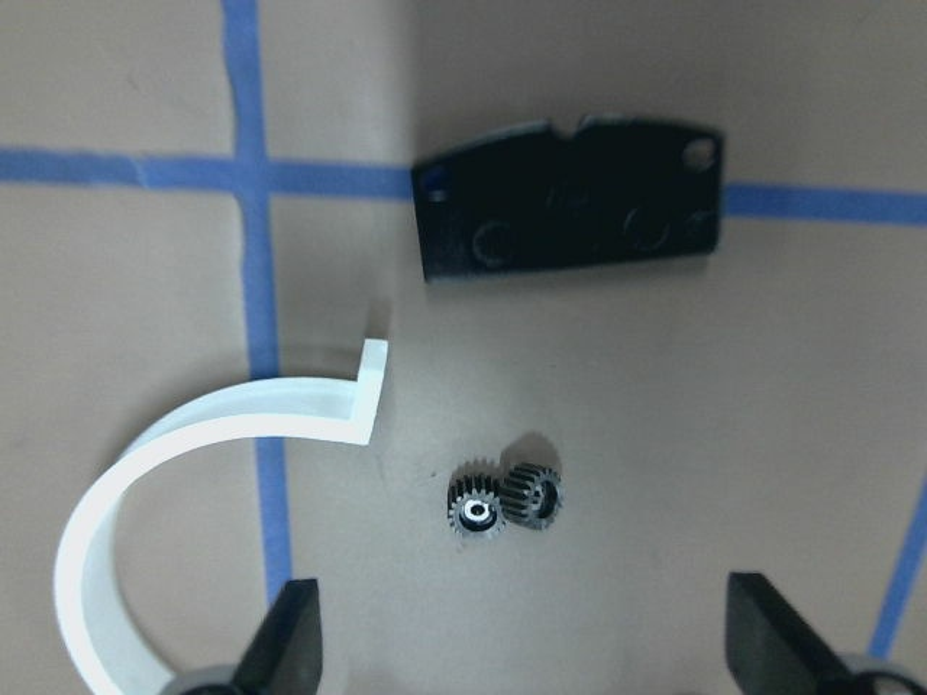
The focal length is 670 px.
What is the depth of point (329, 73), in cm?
18.8
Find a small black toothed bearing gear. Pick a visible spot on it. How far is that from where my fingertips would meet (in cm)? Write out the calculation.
Where the fingertips would meet: at (519, 590), depth ≈ 16.0 cm
Small black toothed bearing gear: at (529, 491), depth ≈ 22.6 cm
Ahead = object depth - fingertip depth = 22.6 - 16.0 = 6.6 cm
Right of the fingertips ≈ 0.8 cm
Down from the fingertips ≈ -1.0 cm
Total distance = √(ahead² + right² + down²) = √(6.6² + 0.8² + (-1.0)²) = 6.7 cm
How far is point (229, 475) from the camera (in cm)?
23.3
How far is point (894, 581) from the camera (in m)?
0.26
